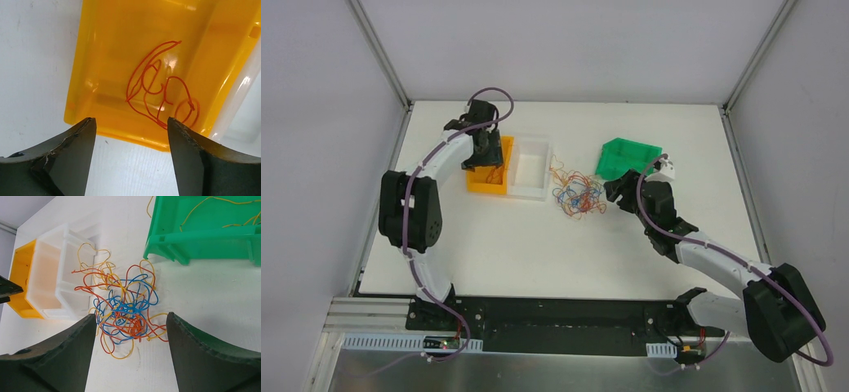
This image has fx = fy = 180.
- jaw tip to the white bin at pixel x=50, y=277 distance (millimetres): 373
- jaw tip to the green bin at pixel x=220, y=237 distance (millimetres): 109
